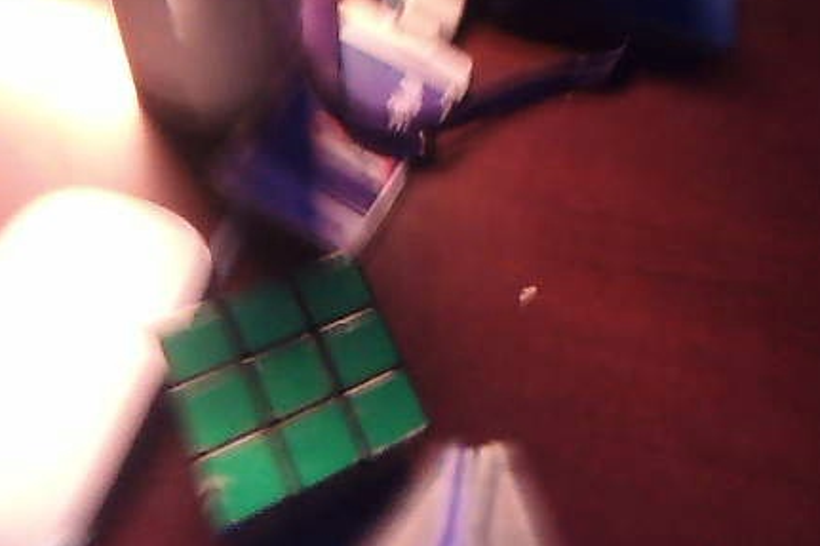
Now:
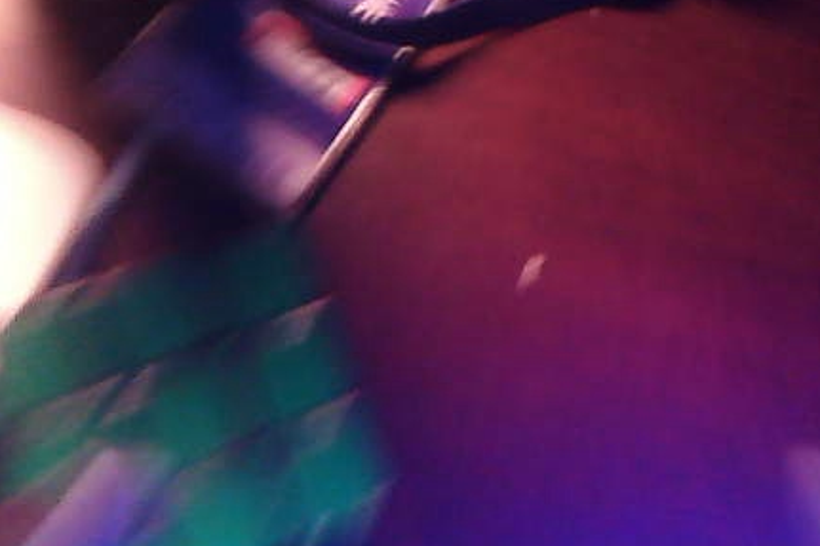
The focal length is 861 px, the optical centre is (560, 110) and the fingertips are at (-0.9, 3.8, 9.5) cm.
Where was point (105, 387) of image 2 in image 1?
[228, 369]
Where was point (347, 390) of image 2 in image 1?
[400, 366]
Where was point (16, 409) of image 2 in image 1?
[168, 382]
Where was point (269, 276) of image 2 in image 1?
[337, 291]
